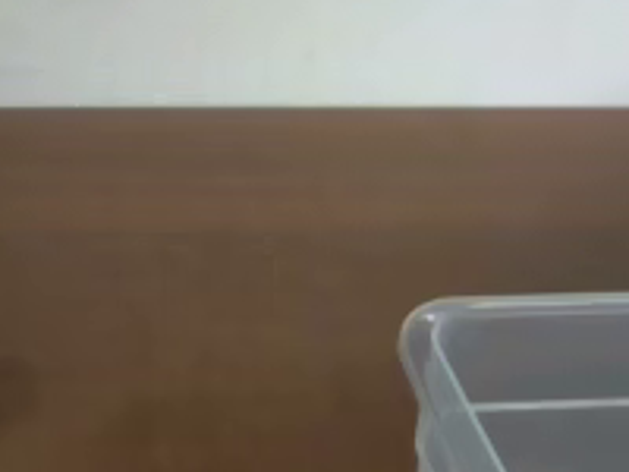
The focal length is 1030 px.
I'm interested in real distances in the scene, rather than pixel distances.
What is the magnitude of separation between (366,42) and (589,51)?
137mm

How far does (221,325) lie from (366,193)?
0.151m

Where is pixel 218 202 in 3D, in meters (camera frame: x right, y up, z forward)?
(-0.051, 0.017, 0.528)

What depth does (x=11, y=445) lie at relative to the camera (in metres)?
0.354

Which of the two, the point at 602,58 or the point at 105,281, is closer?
the point at 105,281

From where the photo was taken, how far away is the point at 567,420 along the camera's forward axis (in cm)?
30.7

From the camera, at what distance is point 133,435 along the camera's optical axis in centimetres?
36.7

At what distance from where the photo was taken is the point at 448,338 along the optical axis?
0.284 metres

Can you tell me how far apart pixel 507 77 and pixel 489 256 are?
19.1cm

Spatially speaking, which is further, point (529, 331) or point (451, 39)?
point (451, 39)

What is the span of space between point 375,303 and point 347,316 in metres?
0.017

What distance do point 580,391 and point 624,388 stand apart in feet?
0.040

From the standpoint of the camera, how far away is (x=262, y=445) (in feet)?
1.226

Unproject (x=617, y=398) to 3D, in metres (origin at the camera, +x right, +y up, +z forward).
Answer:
(0.081, -0.045, 0.307)

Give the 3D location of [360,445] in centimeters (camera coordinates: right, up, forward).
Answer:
(1.4, -7.5, 38.0)

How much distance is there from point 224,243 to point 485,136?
0.206m

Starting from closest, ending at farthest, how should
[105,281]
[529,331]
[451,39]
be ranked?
[529,331] → [105,281] → [451,39]

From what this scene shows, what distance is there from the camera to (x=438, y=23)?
638mm

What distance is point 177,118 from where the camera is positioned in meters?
0.615

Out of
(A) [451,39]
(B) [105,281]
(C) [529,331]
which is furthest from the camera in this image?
(A) [451,39]

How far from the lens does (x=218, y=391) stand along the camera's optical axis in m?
0.395

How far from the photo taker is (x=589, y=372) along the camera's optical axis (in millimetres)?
301
